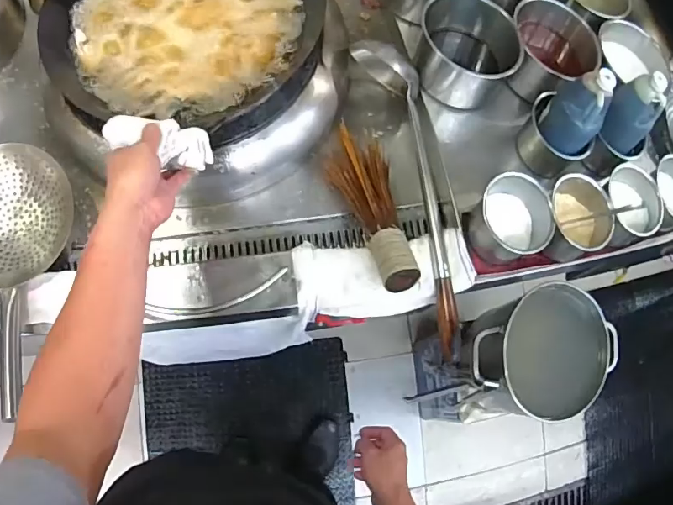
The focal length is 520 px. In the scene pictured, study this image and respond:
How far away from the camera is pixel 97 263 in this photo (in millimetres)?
420

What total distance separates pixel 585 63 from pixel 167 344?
90.9 cm

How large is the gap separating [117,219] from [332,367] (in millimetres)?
1123

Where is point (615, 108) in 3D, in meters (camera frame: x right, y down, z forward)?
(0.465, -0.213, 0.727)

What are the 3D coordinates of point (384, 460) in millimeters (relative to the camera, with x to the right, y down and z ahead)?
(77, 285, 674)

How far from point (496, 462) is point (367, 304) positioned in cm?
111.0

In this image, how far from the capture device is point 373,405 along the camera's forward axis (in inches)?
59.05

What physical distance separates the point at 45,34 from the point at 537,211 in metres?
0.795

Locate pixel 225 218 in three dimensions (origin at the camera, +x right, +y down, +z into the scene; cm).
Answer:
(-18.3, -5.5, 84.1)

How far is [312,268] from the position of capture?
71.5cm

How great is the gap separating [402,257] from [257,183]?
326 millimetres

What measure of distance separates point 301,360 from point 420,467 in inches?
20.14

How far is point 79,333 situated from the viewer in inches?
15.24

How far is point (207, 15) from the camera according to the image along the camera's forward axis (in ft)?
2.340

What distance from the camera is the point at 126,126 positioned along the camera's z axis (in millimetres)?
552

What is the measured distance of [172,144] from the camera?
1.801 feet

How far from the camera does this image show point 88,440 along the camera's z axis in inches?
14.26

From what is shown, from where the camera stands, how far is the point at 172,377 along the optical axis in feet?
4.737
